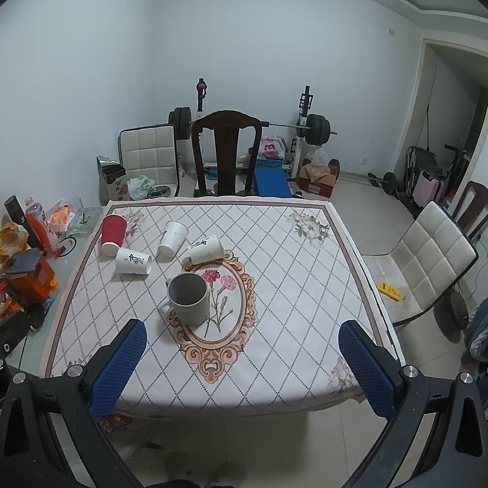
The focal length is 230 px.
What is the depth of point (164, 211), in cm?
78.3
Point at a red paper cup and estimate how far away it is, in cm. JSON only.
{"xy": [113, 224], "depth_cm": 62.0}
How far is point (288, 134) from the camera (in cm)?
224.1
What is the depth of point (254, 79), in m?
1.753
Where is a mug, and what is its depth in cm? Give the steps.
Location: (188, 290)
Endpoints: (184, 272), (195, 326)
Size in pixels = sqrt((195 - 184)^2 + (326 - 272)^2) = 55 px
Real size: about 12.1 cm
Depth = focal length * real size / size in pixels = 230 * 12.1 / 55 = 50.6 cm
